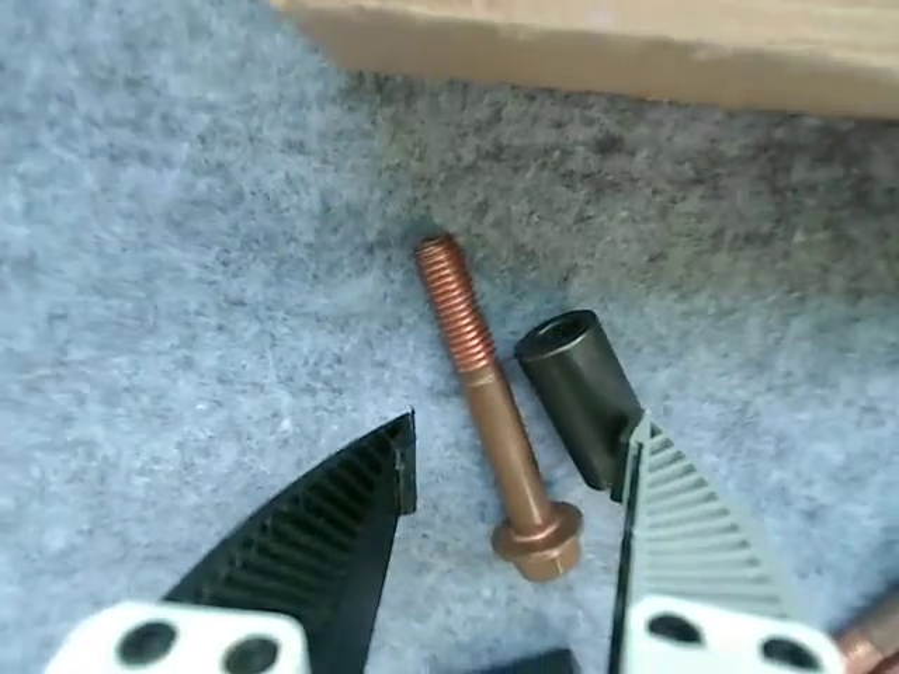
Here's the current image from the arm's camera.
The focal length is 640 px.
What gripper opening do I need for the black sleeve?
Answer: 16mm.
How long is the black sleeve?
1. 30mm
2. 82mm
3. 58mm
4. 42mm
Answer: 1. 30mm
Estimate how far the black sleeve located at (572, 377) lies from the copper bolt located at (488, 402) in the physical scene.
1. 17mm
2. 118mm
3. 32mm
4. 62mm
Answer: 1. 17mm
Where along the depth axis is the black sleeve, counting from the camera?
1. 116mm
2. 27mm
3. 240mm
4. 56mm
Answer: 1. 116mm
